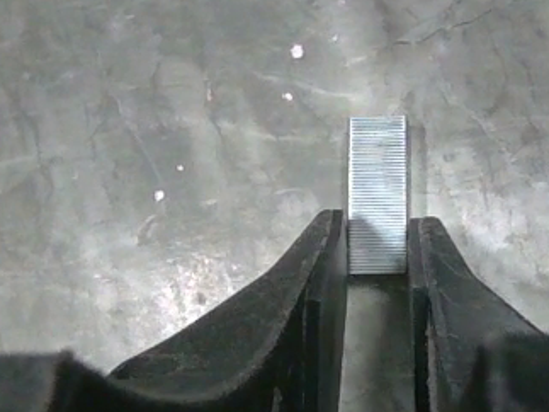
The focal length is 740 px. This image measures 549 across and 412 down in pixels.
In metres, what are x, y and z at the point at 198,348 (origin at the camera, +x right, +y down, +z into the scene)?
(-0.008, 0.016, 0.087)

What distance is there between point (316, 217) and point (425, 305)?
0.180ft

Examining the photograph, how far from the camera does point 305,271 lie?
0.371ft

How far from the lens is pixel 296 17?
0.170 metres

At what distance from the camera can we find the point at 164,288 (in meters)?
0.167

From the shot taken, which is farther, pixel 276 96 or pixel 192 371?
pixel 276 96

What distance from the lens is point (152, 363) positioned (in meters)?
0.084

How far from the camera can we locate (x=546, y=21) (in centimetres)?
15.3

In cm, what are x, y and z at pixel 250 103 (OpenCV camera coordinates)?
(-0.5, -2.3, 17.0)

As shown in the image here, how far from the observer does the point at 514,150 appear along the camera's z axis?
5.92 inches

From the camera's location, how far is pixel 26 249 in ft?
0.586

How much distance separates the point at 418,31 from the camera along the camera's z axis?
0.161m

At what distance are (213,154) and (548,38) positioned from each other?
79 millimetres

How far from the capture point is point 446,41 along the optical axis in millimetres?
159

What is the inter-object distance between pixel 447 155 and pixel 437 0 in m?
0.037

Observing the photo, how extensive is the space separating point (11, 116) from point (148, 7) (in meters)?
0.041

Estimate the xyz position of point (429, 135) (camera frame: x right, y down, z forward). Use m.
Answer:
(0.034, -0.015, 0.156)

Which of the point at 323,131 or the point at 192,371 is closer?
the point at 192,371

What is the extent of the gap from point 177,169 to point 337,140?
3.7cm
